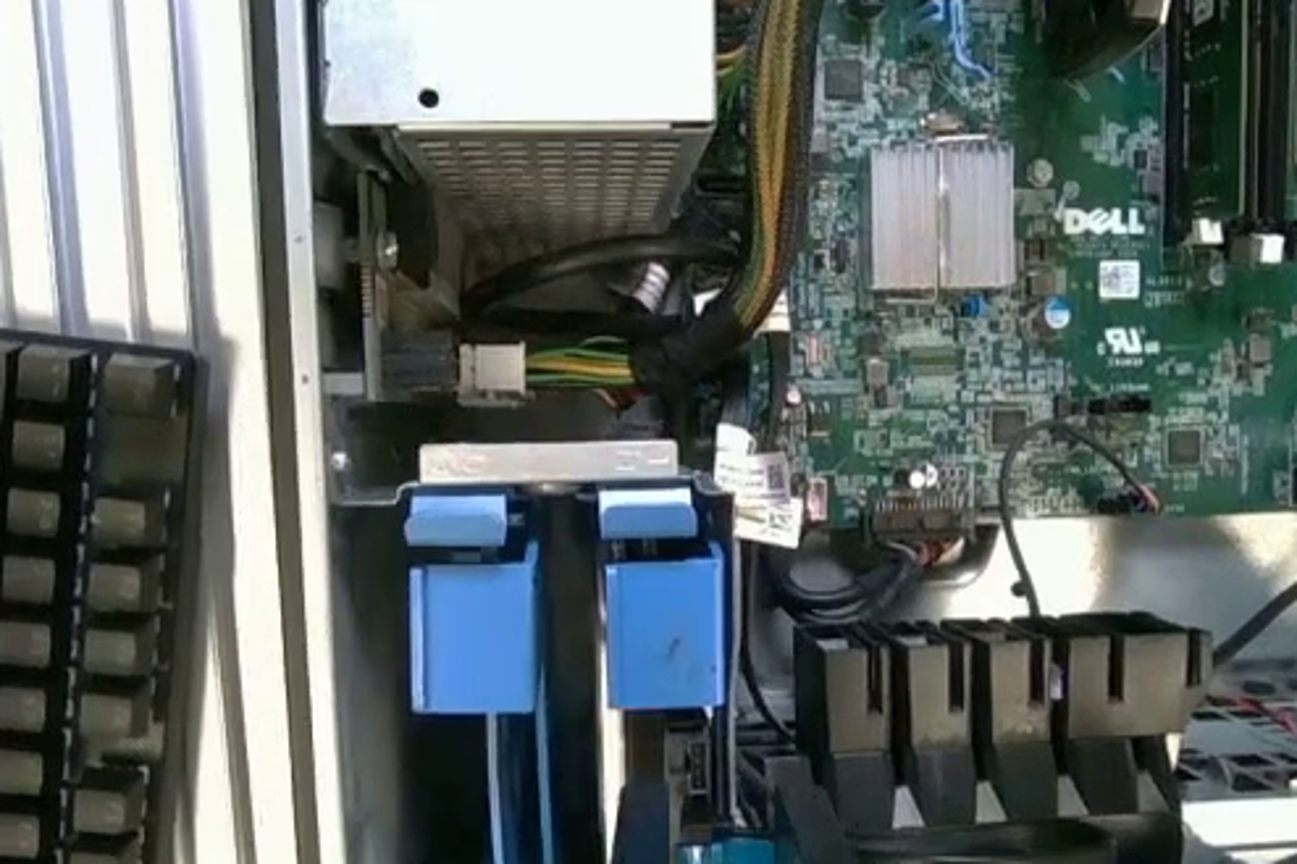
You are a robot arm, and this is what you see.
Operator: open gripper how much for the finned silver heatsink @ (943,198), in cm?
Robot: roughly 4.3cm
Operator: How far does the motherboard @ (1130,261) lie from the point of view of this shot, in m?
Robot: roughly 0.324m
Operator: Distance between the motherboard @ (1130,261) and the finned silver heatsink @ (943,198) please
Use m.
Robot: roughly 0.067m
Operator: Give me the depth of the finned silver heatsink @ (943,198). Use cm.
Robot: roughly 31.0cm
